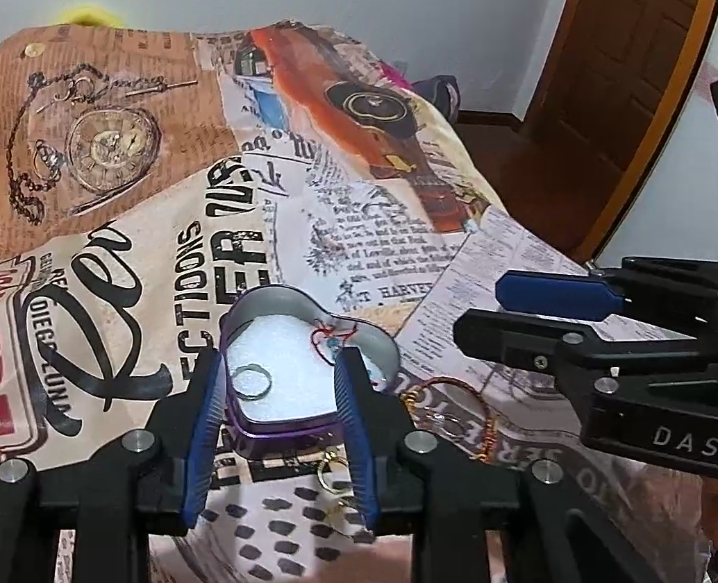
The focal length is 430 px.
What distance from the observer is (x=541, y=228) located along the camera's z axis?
1629 millimetres

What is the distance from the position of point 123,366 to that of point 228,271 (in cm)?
9.8

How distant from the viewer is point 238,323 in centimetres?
23.8

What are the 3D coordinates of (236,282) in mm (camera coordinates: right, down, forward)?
(-85, -6, 288)

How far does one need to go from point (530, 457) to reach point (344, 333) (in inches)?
5.37

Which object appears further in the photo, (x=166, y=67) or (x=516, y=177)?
(x=516, y=177)

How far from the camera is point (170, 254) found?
299mm

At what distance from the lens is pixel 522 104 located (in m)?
2.078

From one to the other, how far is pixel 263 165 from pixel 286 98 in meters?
0.266

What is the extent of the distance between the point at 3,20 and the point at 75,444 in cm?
138.6

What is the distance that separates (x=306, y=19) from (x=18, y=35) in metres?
1.098

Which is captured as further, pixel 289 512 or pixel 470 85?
pixel 470 85

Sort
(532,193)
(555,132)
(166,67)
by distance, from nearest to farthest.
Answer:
(166,67), (532,193), (555,132)

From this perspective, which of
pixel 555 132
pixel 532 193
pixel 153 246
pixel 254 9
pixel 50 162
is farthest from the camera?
pixel 555 132

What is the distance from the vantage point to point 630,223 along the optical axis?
113.6 cm

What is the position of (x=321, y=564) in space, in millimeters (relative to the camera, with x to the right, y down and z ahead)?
(-11, 123, 163)

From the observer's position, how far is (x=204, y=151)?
1.479 ft

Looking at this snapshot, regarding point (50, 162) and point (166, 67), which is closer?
point (50, 162)

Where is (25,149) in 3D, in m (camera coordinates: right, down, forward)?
(-0.403, -0.170, 0.382)

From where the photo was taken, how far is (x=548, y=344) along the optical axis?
5.23 inches

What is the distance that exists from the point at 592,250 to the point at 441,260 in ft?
3.826

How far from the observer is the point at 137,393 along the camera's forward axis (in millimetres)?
219

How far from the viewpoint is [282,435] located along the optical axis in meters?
0.190
